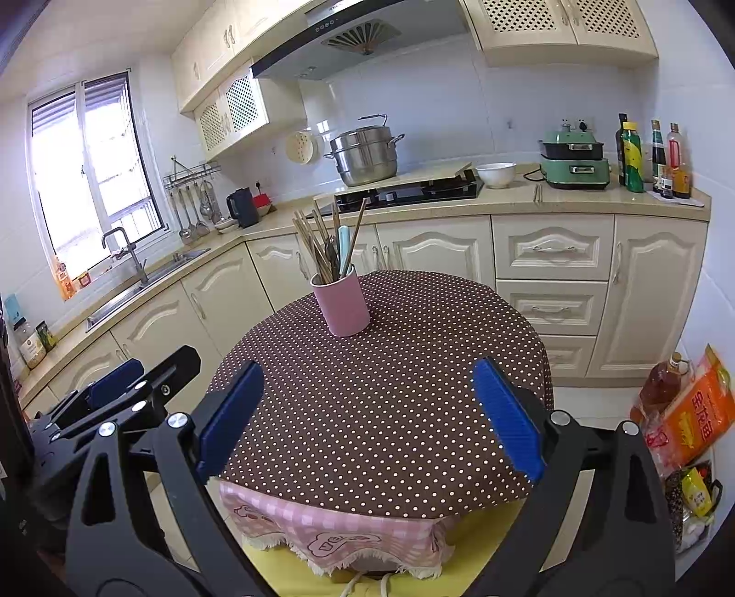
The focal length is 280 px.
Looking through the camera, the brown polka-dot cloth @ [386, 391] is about 37 cm away.
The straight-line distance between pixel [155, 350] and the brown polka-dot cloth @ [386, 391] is 118 cm.
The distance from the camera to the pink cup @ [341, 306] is 49 cm.
